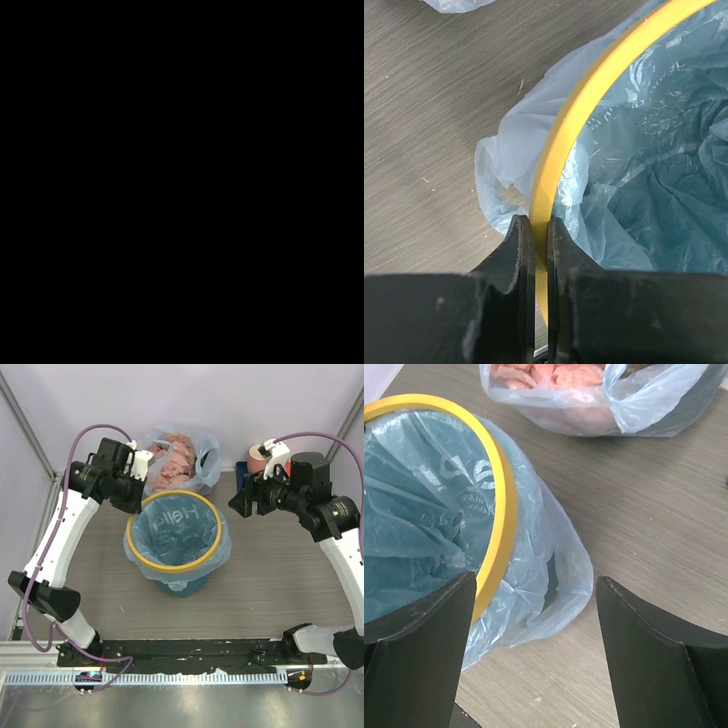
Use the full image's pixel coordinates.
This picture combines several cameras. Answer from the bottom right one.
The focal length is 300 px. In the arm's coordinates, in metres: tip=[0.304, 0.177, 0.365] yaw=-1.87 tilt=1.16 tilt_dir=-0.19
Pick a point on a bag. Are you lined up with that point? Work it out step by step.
Bag: at (387, 515)
Spot straight below the gripper: (579, 608)
Gap right in the picture ≈ -0.224 m
Gap up in the picture ≈ 0.108 m
Picture right, in the arm's axes = (cos(yaw), sin(yaw)) = (cos(-1.87), sin(-1.87)) = (-0.295, -0.956)
Picture up, in the arm's axes = (-sin(yaw), cos(yaw)) = (0.956, -0.295)
Move = gap right × picture right + gap up × picture up = -0.224 × (-0.295, -0.956) + 0.108 × (0.956, -0.295) = (0.169, 0.182) m
Goal = tip + move = (0.304, 0.177) + (0.169, 0.182) = (0.473, 0.359) m
Length of the move = √(0.169² + 0.182²) = 0.248 m
Lined up (within 0.02 m)? 0.248 ≥ 0.02, so no
